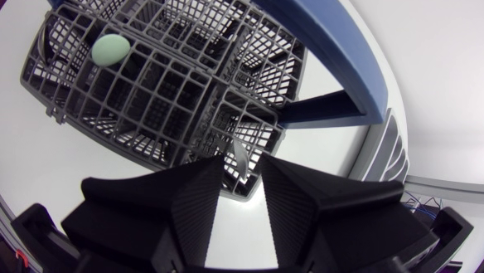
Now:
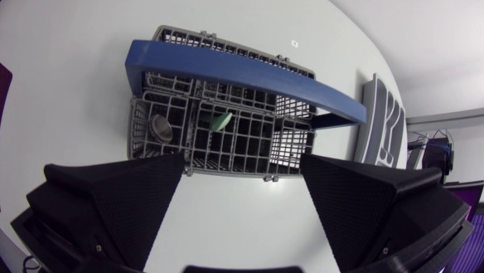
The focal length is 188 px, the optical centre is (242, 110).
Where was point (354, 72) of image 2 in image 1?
hidden
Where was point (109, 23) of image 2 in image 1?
out of view
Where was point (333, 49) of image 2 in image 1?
hidden
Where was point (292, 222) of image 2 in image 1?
[222, 254]
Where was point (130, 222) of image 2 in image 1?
on the gripper
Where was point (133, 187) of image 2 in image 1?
on the gripper
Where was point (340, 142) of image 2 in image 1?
hidden
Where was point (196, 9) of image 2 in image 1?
out of view
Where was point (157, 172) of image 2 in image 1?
on the gripper
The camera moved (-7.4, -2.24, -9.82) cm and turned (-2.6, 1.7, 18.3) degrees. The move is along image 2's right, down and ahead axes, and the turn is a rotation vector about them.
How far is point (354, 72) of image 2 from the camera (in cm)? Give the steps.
Match in image 1: hidden, so can't triangulate
Depth by eye ≈ 48.8 cm
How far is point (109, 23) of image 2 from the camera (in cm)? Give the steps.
Match in image 1: out of view, so can't triangulate
Depth by eye ≈ 25.5 cm
